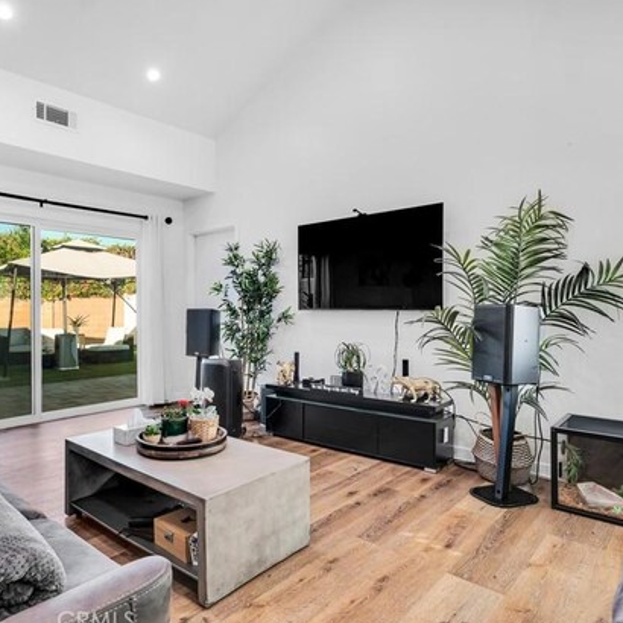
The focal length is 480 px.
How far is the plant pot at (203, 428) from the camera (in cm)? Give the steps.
Edges: (187, 427), (219, 427)
Physical size ≈ 15.1 cm
Size in the image = 219 − 187 = 32 px
Depth = focal length × physical size ÷ size in the image = 480 × 15.1 ÷ 32 = 226.5 cm
